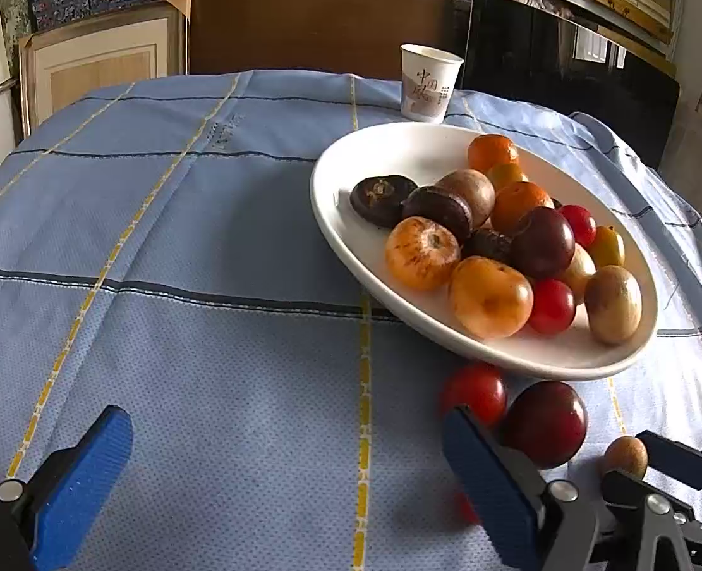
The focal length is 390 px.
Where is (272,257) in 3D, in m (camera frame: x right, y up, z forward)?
(-0.047, 0.017, 0.230)

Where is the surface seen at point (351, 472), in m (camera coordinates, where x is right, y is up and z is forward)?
(0.002, -0.077, 0.149)

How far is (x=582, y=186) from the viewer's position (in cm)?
29.9

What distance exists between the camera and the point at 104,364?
0.163m

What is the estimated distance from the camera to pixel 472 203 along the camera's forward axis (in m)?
0.228

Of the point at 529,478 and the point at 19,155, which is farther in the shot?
the point at 19,155

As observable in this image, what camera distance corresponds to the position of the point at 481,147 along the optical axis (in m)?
0.301

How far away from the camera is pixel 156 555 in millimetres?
109

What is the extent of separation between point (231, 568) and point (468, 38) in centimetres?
130.6

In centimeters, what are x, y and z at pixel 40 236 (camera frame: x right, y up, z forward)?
(-22.4, 4.0, 21.6)

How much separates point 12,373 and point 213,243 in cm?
14.7

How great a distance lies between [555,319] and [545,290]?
0.016m

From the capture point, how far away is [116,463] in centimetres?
8.7

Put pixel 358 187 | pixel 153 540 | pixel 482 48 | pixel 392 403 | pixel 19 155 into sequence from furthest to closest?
pixel 482 48
pixel 19 155
pixel 358 187
pixel 392 403
pixel 153 540

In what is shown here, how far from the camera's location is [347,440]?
6.23 inches

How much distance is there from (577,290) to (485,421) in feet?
0.365

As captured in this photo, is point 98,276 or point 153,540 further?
point 98,276

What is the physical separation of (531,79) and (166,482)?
1.389 meters

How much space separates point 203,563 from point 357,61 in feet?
4.222

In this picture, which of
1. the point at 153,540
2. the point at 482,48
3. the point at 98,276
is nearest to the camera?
the point at 153,540

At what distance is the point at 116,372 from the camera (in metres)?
0.161

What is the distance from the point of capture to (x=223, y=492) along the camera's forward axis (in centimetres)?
13.4

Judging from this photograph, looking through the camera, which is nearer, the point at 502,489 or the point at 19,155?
the point at 502,489
